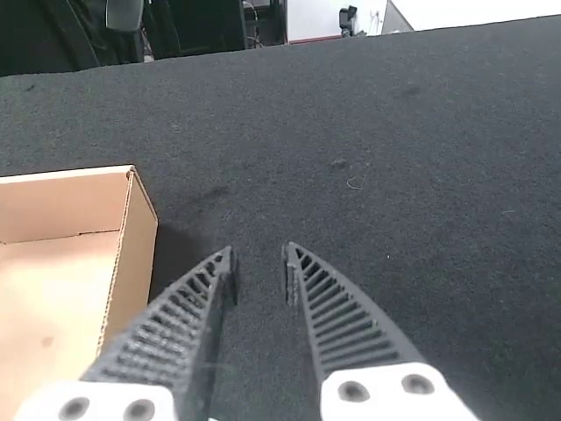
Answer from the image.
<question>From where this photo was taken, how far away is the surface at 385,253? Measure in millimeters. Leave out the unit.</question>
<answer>228</answer>
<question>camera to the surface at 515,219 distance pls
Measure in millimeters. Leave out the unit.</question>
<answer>235</answer>
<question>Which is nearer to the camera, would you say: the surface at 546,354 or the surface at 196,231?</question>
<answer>surface at 546,354</answer>
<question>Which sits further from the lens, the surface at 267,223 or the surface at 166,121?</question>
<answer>surface at 166,121</answer>
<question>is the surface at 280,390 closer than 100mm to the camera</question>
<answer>Nope.</answer>
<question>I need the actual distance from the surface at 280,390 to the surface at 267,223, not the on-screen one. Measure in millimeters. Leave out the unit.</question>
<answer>98</answer>
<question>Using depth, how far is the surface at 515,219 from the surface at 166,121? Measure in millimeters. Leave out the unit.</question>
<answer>258</answer>
